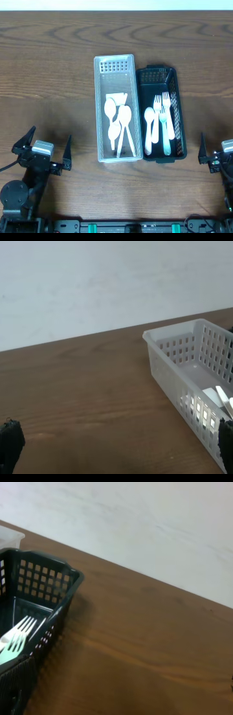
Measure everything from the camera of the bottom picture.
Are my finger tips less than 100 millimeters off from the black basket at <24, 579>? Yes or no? No
